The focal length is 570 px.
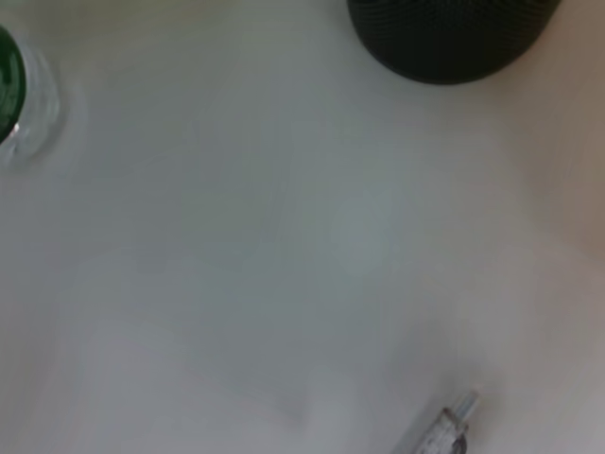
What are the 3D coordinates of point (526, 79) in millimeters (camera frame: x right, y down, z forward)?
(82, -56, 219)

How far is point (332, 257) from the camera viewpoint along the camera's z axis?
23.0cm

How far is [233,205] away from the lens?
0.238 meters

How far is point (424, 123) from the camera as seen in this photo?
8.86 inches

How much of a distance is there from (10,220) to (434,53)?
19.2cm

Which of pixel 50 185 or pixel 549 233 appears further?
pixel 50 185

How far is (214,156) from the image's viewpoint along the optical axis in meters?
0.240

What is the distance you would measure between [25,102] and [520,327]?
208mm

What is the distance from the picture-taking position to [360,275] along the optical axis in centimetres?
22.8

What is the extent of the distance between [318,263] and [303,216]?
0.020m

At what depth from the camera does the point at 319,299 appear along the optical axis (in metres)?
0.230

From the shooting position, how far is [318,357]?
229 mm

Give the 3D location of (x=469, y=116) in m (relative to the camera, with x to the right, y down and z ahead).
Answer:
(0.062, -0.043, 0.222)

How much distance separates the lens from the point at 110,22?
24.9 cm

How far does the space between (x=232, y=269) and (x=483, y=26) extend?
0.132 m

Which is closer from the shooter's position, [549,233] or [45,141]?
[549,233]

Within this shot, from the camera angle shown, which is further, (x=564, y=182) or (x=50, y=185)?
(x=50, y=185)

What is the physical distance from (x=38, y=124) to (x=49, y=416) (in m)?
0.124

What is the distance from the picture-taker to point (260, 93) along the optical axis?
237 millimetres

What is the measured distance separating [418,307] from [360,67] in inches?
3.86

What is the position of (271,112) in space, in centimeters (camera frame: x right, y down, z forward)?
(-1.5, -4.8, 23.6)
